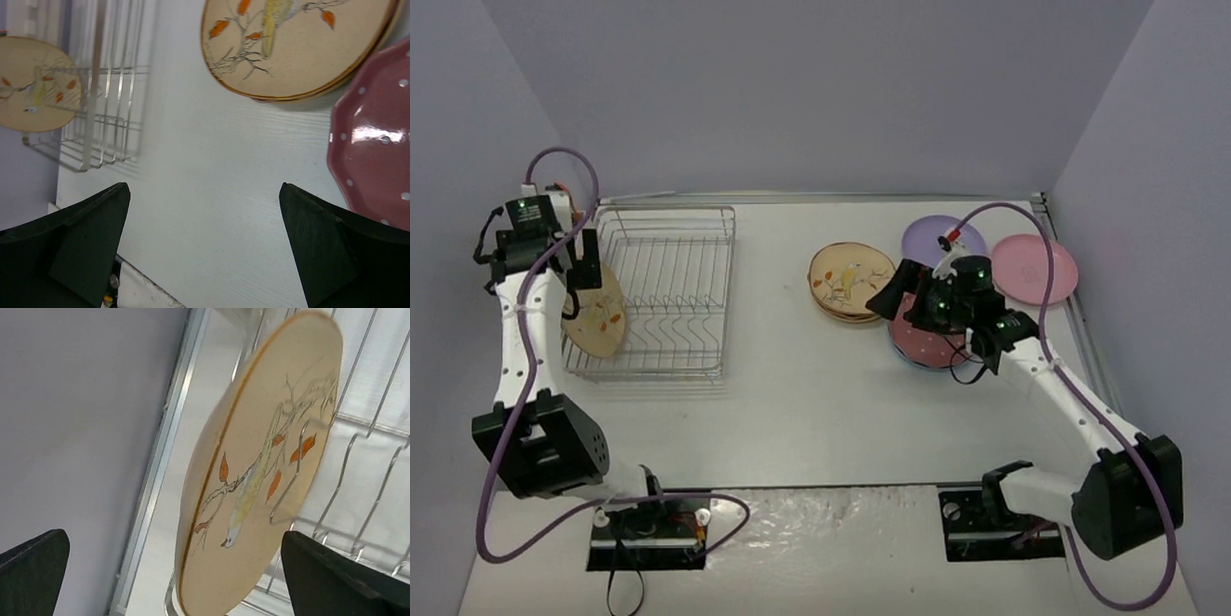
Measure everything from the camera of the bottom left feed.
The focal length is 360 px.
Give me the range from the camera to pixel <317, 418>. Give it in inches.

11.6 in

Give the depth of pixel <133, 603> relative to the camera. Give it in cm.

40.1 cm

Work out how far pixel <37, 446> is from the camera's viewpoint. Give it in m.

0.238 m

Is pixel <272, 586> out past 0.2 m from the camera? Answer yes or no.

yes

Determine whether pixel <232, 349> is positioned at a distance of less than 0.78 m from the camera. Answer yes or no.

yes

